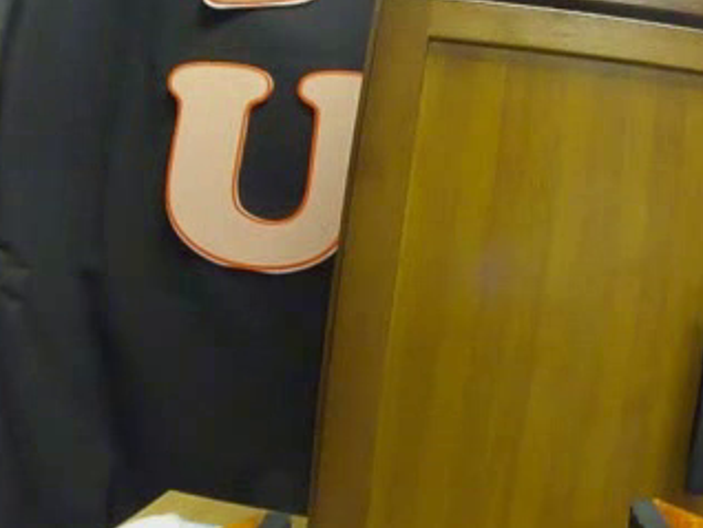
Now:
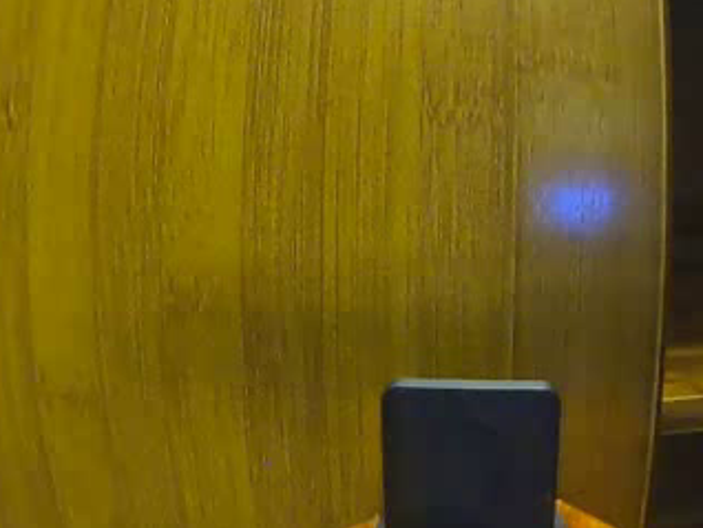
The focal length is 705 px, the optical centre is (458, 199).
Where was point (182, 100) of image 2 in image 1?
[611, 190]
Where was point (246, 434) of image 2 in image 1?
[623, 332]
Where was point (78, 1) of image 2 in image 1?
[558, 137]
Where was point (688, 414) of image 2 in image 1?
out of view
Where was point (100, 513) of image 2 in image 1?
[535, 376]
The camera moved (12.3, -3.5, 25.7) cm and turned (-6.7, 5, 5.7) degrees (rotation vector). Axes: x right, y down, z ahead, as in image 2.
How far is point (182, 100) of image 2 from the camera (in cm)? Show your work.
In image 1: (611, 190)
Lens distortion: too large to triangulate
Depth by eye ≈ 16.8 cm
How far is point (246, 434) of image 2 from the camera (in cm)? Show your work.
In image 1: (623, 332)
Lens distortion: too large to triangulate
Depth by eye ≈ 16.5 cm
